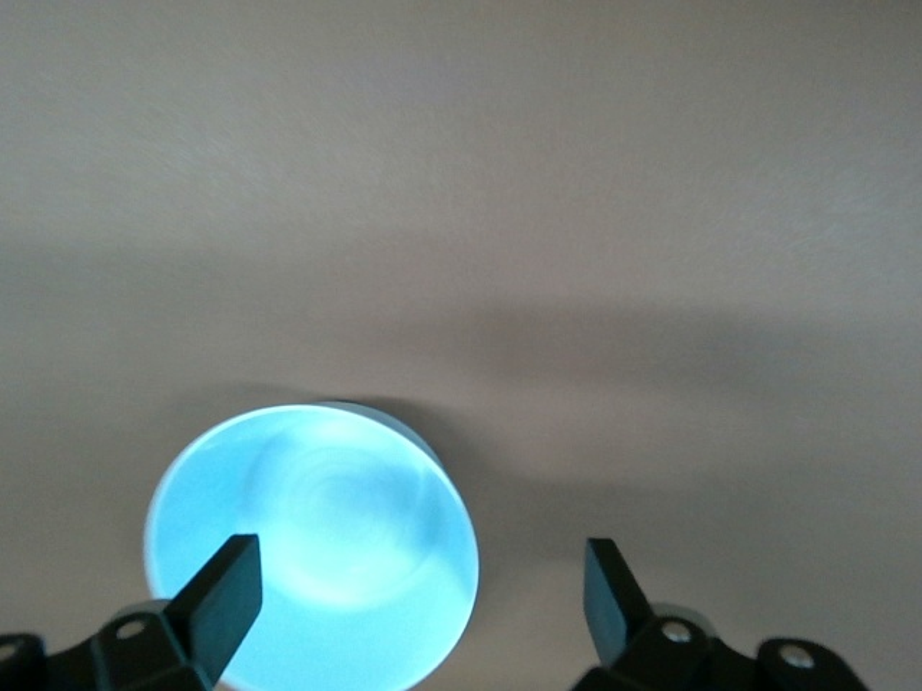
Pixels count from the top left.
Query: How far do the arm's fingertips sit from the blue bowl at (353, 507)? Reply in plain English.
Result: Distance from the fingertips to the blue bowl at (353, 507): 77 millimeters.
